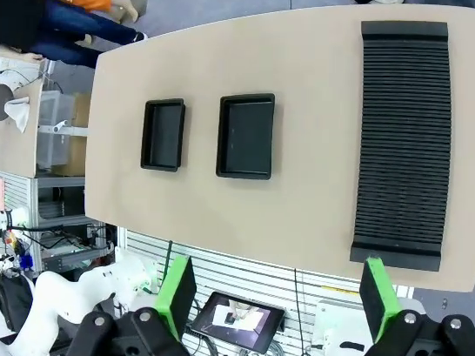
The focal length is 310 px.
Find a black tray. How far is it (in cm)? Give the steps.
Pixel: (244, 114)
Edge pixels: (218, 134), (271, 137)
Size in the image = sqrt((271 - 218)**2 + (137 - 134)**2) = 53 px
True size ~ 12.6 cm
Depth = focal length * true size / size in the image = 310 * 12.6 / 53 = 73.7 cm
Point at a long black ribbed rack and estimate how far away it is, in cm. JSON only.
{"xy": [405, 148], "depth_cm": 55.9}
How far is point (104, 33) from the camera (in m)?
1.69
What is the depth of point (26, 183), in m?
1.50
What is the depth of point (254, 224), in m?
0.72
